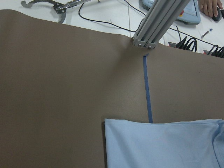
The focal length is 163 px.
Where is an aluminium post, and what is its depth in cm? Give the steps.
Position in the image: (153, 24)
Edges: (148, 12), (169, 27)
Size in pixels = √((169 - 148)² + (27 - 12)²) = 26 px
Physical size ≈ 6.7 cm
Depth = focal length · physical size / size in pixels = 163 · 6.7 / 26 = 42.0 cm
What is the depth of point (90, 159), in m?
0.308
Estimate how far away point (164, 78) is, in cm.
44.7
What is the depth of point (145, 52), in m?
0.472
